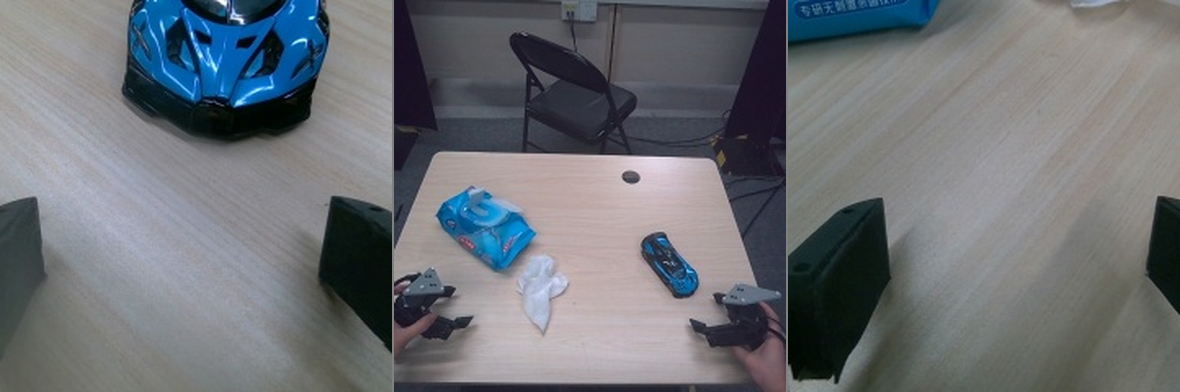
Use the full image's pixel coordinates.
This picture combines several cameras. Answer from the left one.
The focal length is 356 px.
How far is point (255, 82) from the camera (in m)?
0.12
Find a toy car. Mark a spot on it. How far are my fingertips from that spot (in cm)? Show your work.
Where the fingertips would meet: pixel (178, 216), depth ≈ 11.2 cm
Toy car: pixel (227, 61), depth ≈ 11.6 cm
Ahead = object depth − fingertip depth = 11.6 − 11.2 = 0.4 cm
Right of the fingertips ≈ 1.7 cm
Down from the fingertips ≈ -5.0 cm
Distance = √(ahead² + right² + down²) = √(0.4² + 1.7² + (-5.0)²) = 5.3 cm
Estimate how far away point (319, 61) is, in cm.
11.7
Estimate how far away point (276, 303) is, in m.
0.10
